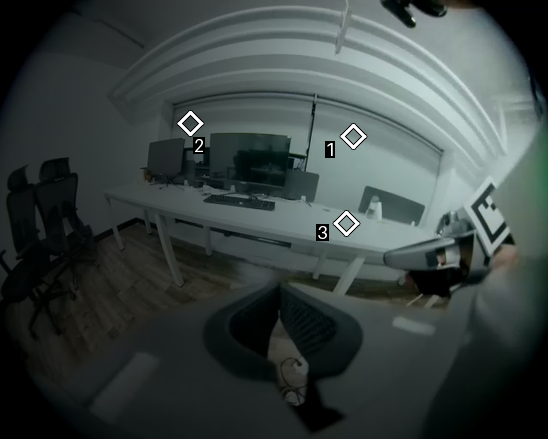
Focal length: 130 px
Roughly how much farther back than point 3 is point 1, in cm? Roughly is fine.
31
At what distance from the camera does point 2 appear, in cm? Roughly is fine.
122
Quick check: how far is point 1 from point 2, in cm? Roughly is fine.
188
